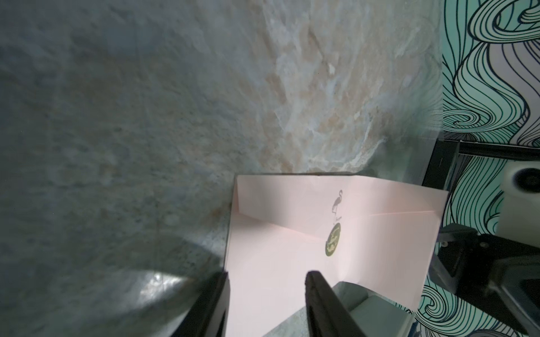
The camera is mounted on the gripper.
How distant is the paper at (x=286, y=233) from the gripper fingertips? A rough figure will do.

4 cm

